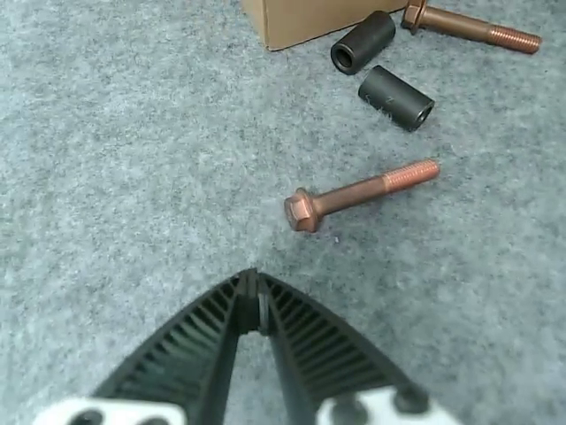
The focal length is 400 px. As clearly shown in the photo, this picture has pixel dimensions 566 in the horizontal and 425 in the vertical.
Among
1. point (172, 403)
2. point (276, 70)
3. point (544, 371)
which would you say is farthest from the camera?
point (276, 70)

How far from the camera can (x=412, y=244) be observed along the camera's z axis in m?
0.178

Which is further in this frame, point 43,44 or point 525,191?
point 43,44

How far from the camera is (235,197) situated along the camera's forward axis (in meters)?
0.189

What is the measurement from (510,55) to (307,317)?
20.5 centimetres

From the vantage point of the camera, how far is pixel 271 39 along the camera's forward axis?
218 mm

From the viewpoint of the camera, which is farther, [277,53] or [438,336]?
[277,53]

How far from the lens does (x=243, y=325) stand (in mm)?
113

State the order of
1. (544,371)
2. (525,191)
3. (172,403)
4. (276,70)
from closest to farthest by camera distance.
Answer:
(172,403) → (544,371) → (525,191) → (276,70)

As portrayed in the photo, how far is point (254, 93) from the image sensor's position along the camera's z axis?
21.4 cm

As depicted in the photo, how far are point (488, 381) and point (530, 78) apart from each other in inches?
6.25

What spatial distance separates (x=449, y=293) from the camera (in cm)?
16.9

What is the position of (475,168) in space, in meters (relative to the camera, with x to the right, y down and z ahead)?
(0.093, -0.021, 0.193)

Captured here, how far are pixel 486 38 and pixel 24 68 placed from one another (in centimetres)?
25.7

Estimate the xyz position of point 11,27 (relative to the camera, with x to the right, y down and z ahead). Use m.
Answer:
(-0.161, -0.111, 0.237)

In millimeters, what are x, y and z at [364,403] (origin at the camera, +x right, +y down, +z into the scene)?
(15, 34, 71)

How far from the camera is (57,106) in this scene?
0.212 m

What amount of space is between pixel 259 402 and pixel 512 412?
96mm

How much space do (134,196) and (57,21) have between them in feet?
0.436

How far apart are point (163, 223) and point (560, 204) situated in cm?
18.4

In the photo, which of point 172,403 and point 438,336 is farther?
point 438,336

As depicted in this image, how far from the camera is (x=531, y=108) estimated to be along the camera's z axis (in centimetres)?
20.7

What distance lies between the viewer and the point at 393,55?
22.4 centimetres
